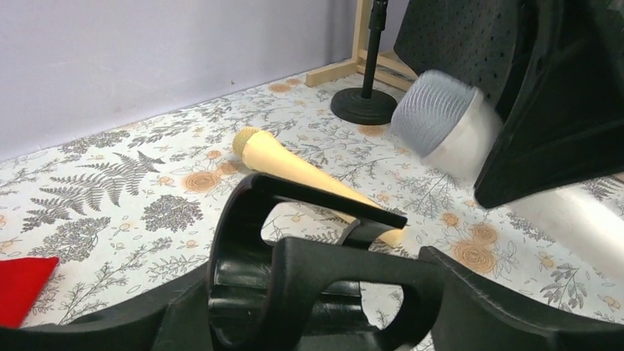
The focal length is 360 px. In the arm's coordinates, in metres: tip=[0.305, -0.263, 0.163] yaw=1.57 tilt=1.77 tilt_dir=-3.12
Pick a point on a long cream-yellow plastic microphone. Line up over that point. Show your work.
Long cream-yellow plastic microphone: at (267, 158)
Going straight down, the gripper lands: below the picture
Gap right in the picture ≈ -0.070 m
Gap up in the picture ≈ 0.248 m
Picture right, in the arm's axes = (cos(yaw), sin(yaw)) = (cos(1.57), sin(1.57)) = (0.001, 1.000)
Picture up, in the arm's axes = (-sin(yaw), cos(yaw)) = (-1.000, 0.001)
Move = gap right · picture right + gap up · picture up = -0.070 · (0.001, 1.000) + 0.248 · (-1.000, 0.001) = (-0.248, -0.070) m
Target = tip + move = (0.305, -0.263) + (-0.248, -0.070) = (0.057, -0.333) m
Length of the move = √((-0.248)² + (-0.070)²) = 0.258 m
Lined up to begin with (within 0.02 m)? 0.258 ≥ 0.02, so no
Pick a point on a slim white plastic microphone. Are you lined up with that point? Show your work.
Slim white plastic microphone: at (447, 124)
Going straight down, the gripper lands: below the picture
Gap right in the picture ≈ 0.057 m
Gap up in the picture ≈ 0.070 m
Picture right, in the arm's axes = (cos(yaw), sin(yaw)) = (cos(1.57), sin(1.57)) = (0.001, 1.000)
Picture up, in the arm's axes = (-sin(yaw), cos(yaw)) = (-1.000, 0.001)
Move = gap right · picture right + gap up · picture up = 0.057 · (0.001, 1.000) + 0.070 · (-1.000, 0.001) = (-0.070, 0.057) m
Target = tip + move = (0.305, -0.263) + (-0.070, 0.057) = (0.235, -0.206) m
Length of the move = √((-0.070)² + 0.057²) = 0.090 m
Lined up (within 0.02 m)? 0.090 ≥ 0.02, so no
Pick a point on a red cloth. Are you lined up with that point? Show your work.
Red cloth: at (16, 277)
Going straight down, the gripper lands: below the picture
Gap right in the picture ≈ -0.244 m
Gap up in the picture ≈ 0.079 m
Picture right, in the arm's axes = (cos(yaw), sin(yaw)) = (cos(1.57), sin(1.57)) = (0.001, 1.000)
Picture up, in the arm's axes = (-sin(yaw), cos(yaw)) = (-1.000, 0.001)
Move = gap right · picture right + gap up · picture up = -0.244 · (0.001, 1.000) + 0.079 · (-1.000, 0.001) = (-0.079, -0.244) m
Target = tip + move = (0.305, -0.263) + (-0.079, -0.244) = (0.226, -0.507) m
Length of the move = √((-0.079)² + (-0.244)²) = 0.256 m
Lined up (within 0.02 m)? 0.256 ≥ 0.02, so no
